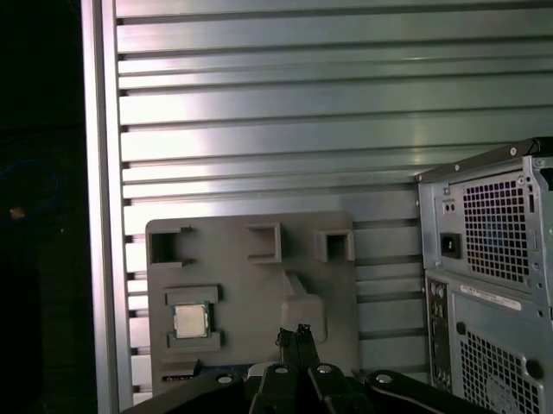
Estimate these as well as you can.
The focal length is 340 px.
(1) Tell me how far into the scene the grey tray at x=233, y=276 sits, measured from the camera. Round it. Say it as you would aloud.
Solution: Thirty-six centimetres.
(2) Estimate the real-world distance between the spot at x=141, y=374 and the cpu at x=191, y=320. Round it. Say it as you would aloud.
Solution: Nine centimetres.
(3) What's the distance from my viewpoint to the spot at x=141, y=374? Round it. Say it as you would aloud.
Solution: Thirty-six centimetres.
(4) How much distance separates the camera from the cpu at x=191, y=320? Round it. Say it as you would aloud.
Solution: Thirty-four centimetres.
